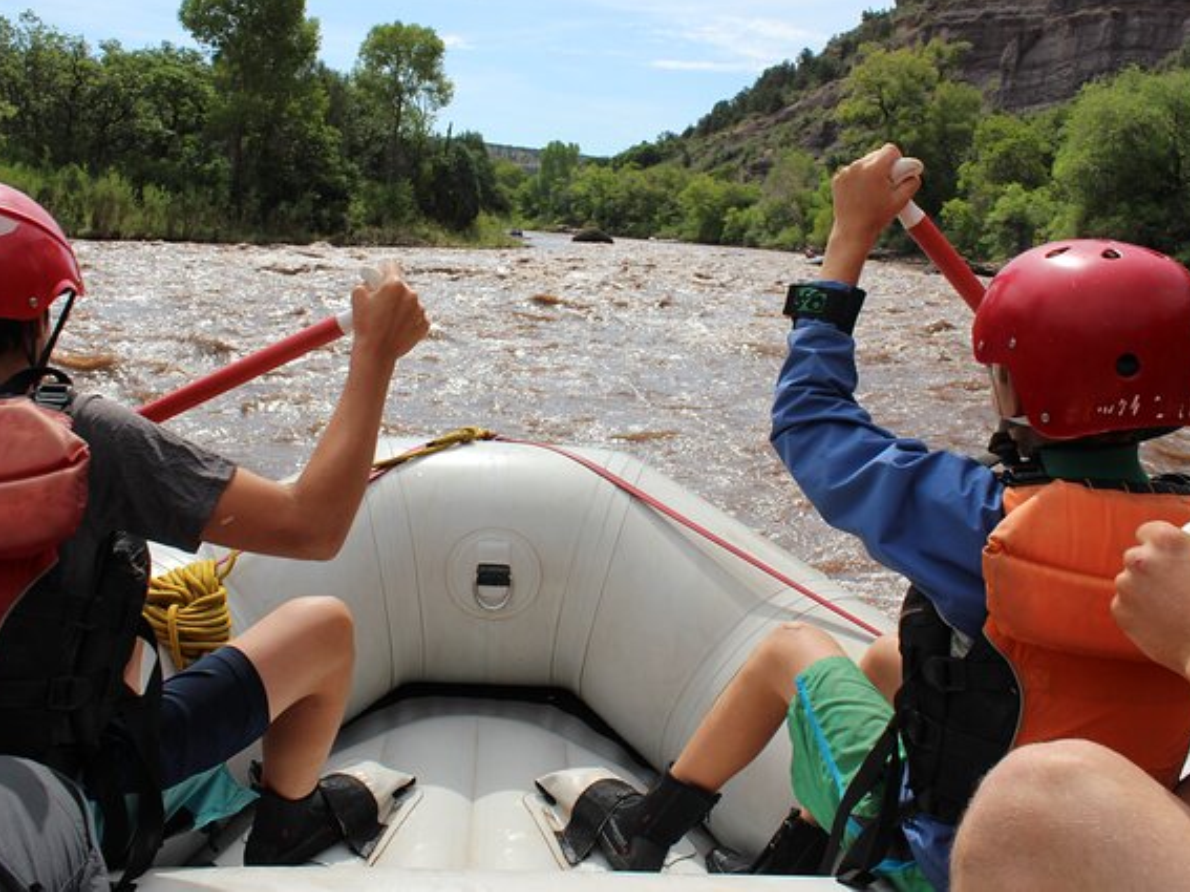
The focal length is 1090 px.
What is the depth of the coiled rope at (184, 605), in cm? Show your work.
Edges: (179, 562), (179, 670)
Physical span ≈ 19.2 cm
Span in the image = 670 - 562 = 108 px
Depth = focal length * physical span / span in the image = 1090 * 19.2 / 108 = 193.8 cm
